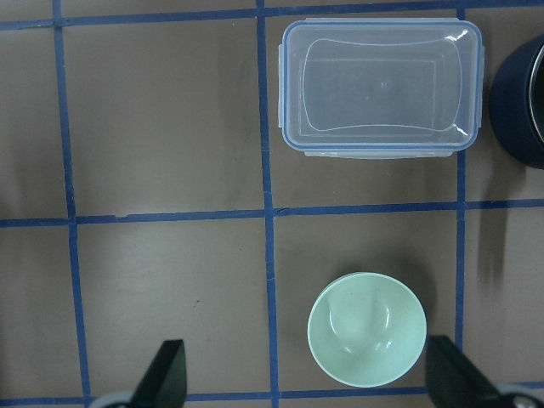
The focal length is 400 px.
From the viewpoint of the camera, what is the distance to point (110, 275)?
49.9cm

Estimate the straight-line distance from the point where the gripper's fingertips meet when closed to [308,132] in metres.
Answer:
0.281

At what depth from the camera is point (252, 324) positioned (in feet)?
1.656

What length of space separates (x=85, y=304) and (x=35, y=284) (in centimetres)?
6.8

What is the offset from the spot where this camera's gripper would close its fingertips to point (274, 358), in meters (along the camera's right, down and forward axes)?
(-0.010, 0.141, 0.349)

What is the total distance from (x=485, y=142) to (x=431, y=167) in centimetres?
7.2

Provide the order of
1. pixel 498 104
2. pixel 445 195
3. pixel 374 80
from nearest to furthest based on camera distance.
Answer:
pixel 374 80 < pixel 498 104 < pixel 445 195

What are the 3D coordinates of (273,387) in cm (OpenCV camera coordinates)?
(-0.1, 23.8, 51.3)

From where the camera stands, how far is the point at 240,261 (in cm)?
49.7

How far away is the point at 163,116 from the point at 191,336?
278 mm

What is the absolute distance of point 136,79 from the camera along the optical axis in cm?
47.6

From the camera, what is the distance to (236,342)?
507 millimetres

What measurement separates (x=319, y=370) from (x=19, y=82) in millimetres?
517

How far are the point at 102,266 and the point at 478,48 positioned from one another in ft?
1.618

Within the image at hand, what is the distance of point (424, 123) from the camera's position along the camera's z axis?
1.328 feet

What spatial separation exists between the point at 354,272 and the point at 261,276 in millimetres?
118

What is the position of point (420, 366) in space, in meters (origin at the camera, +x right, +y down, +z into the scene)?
(0.189, 0.210, 0.509)

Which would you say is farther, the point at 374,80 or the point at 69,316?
the point at 69,316

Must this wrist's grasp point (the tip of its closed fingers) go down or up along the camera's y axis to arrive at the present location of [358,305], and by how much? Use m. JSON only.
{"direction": "down", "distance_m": 0.070}

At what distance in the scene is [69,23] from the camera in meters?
0.471

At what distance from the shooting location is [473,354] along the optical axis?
0.506m

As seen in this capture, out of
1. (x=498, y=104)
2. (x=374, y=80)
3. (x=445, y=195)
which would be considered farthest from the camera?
(x=445, y=195)

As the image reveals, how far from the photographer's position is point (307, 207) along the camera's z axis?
490 mm

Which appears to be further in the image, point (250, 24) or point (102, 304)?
point (102, 304)

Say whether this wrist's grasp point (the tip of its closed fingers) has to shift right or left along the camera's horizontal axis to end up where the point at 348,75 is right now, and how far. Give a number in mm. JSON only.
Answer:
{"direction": "right", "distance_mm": 64}

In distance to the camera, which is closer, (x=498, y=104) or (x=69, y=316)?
(x=498, y=104)

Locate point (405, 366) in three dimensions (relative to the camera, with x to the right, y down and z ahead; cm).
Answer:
(15.1, 18.7, 45.4)
